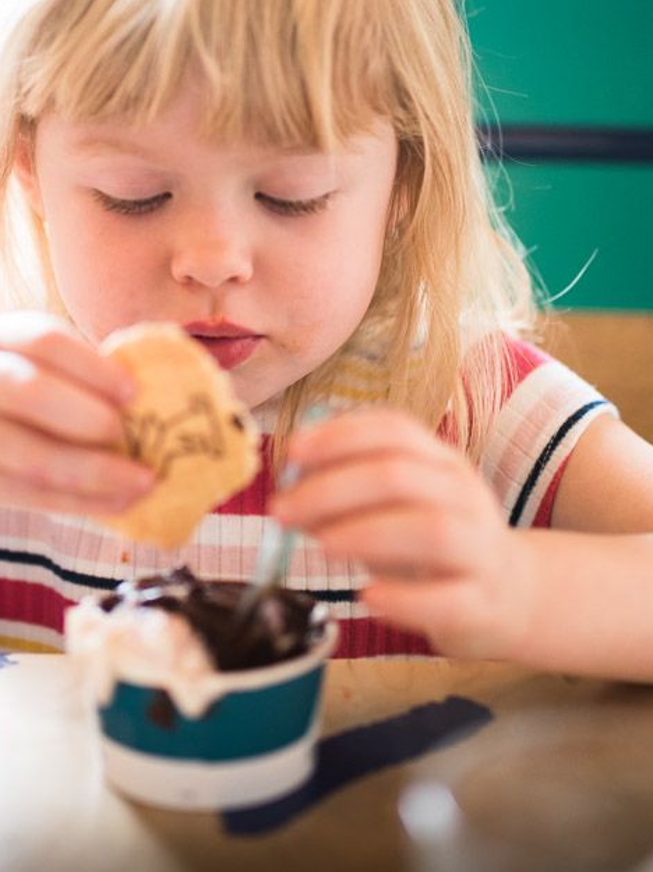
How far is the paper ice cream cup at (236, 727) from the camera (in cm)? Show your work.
Edge pixels: (101, 757), (322, 698)
True span ≈ 9.2 cm
Apparent span = √((322 − 101)² + (757 − 698)²) = 229 px
Focal length ≈ 1230 px
Depth = focal length × true span / apparent span = 1230 × 9.2 / 229 = 49.4 cm
